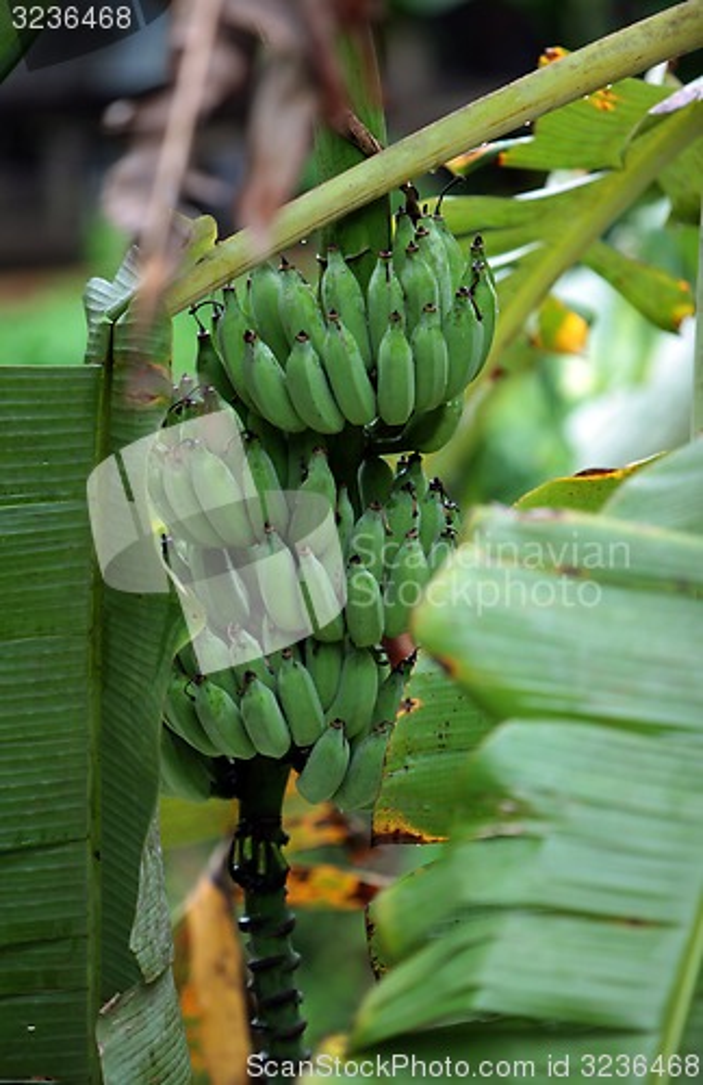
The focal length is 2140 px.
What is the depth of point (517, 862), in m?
1.640
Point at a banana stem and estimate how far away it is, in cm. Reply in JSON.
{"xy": [267, 916], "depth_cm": 222.1}
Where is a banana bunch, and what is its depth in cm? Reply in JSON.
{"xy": [359, 341], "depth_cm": 209.5}
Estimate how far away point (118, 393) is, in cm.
204.6
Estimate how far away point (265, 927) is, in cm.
221.8
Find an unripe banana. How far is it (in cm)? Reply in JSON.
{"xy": [346, 300], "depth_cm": 208.2}
